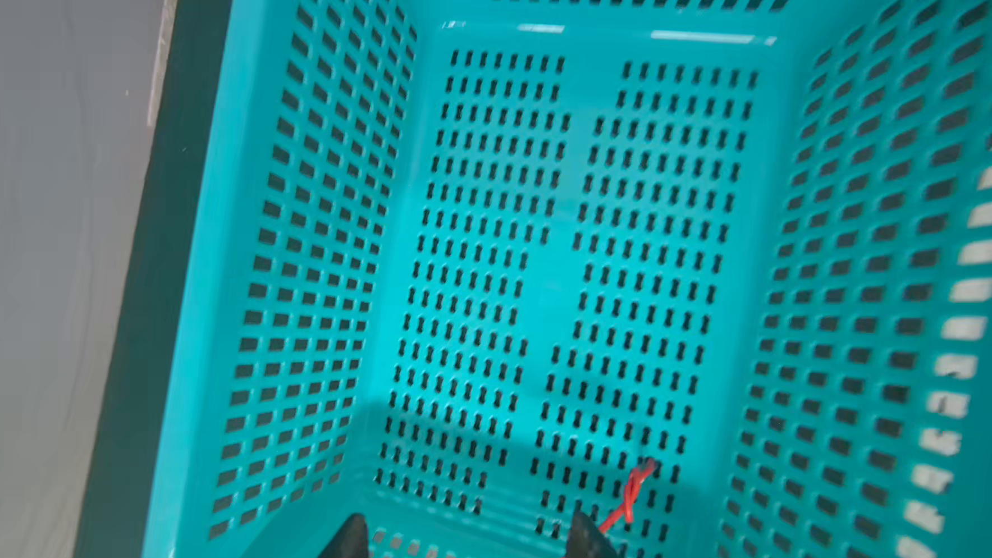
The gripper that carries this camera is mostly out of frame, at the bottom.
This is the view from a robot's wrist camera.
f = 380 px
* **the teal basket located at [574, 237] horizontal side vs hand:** Right
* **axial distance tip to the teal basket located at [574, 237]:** 0.149 metres
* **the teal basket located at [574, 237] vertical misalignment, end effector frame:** Up: 0.033 metres
